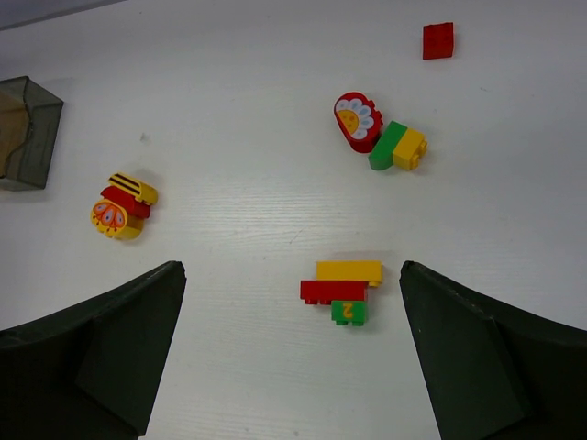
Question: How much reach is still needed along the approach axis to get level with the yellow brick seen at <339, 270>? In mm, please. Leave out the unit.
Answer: 111

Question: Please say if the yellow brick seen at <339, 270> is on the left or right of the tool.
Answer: right

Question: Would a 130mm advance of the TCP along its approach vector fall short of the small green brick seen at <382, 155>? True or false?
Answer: True.

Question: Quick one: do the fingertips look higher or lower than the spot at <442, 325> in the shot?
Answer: Higher.

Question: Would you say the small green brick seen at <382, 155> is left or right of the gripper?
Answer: right

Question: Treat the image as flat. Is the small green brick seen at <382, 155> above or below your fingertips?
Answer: Above.

